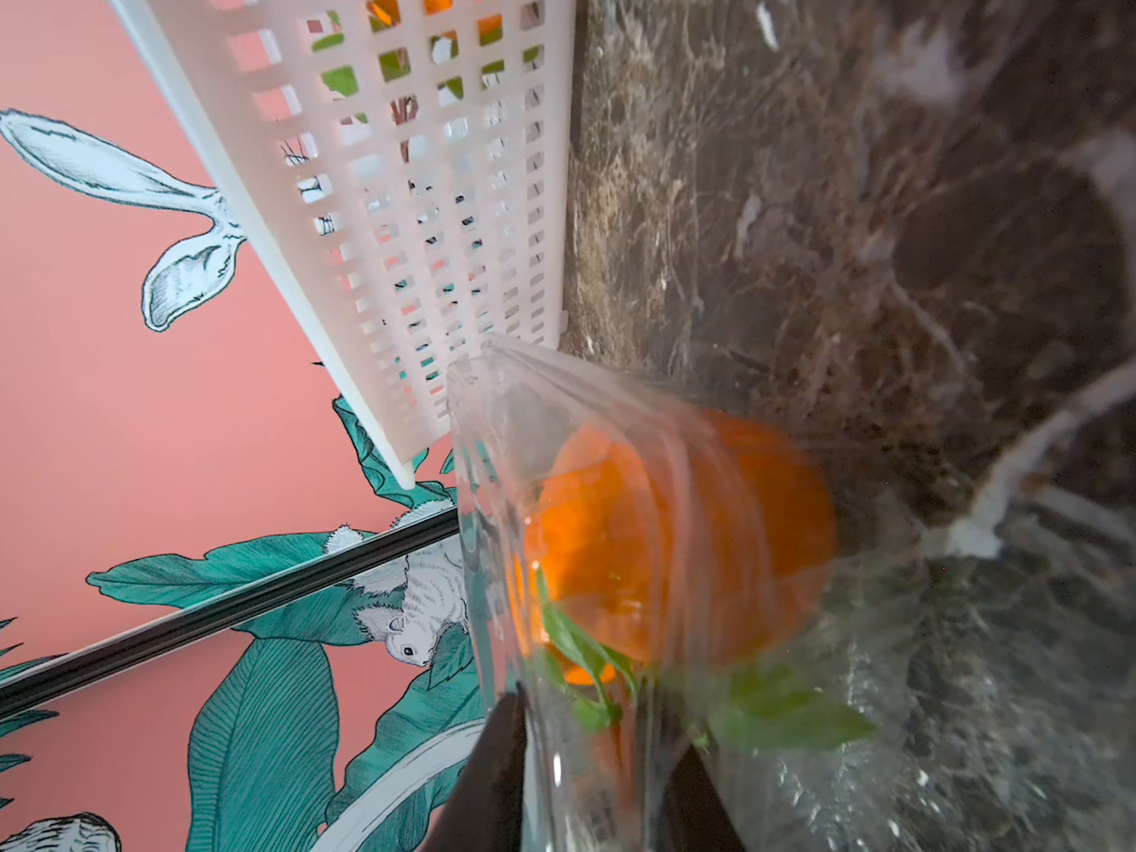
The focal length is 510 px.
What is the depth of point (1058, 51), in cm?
6.1
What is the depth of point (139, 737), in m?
0.688
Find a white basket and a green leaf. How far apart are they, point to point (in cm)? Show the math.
White basket: at (409, 252), depth ≈ 15.8 cm
Green leaf: at (267, 726), depth ≈ 69.4 cm
Difference across the image ≈ 56.8 cm
Depth difference = 69.4 - 15.8 = 53.6 cm
Straight-line distance = sqrt(difference across the image^2 + depth difference^2) = sqrt(56.8^2 + 53.6^2) = 78.1 cm
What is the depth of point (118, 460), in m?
0.523
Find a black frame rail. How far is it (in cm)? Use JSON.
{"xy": [95, 663], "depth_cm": 72.0}
